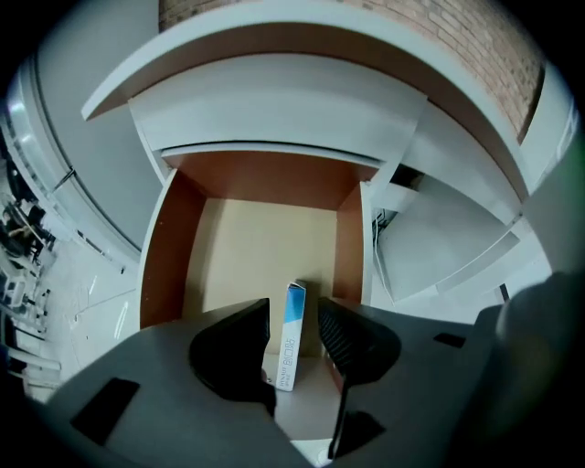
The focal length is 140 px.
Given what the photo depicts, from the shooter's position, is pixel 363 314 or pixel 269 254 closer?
pixel 363 314

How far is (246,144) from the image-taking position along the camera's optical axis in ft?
0.405

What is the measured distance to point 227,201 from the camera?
0.791 feet

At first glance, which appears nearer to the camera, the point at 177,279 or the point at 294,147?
the point at 294,147

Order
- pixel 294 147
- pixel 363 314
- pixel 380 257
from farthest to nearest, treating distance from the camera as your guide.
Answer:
1. pixel 380 257
2. pixel 294 147
3. pixel 363 314

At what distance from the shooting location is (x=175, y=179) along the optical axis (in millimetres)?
157

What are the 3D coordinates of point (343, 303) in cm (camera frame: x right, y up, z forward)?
(2.9, -4.2, 7.3)

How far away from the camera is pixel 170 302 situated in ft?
0.531

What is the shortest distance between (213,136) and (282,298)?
230mm

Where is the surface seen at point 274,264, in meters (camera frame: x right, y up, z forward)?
(-0.029, -0.052, 0.219)

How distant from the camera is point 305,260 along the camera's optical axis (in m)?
0.222

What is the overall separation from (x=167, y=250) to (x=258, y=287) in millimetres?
149

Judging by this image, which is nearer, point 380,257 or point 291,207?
point 291,207

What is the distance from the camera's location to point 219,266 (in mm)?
215

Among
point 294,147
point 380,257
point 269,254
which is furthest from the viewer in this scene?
point 380,257

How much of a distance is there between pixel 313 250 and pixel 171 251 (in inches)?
8.81

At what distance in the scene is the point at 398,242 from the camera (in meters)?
0.449

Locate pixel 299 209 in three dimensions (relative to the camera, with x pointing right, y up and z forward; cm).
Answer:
(1.2, 4.0, 24.1)

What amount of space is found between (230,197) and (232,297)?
173 mm

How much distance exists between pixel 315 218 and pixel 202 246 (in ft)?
0.683

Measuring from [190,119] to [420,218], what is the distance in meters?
0.576

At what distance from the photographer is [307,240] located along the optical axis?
23.0 centimetres

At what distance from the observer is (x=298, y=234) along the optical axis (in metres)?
0.232
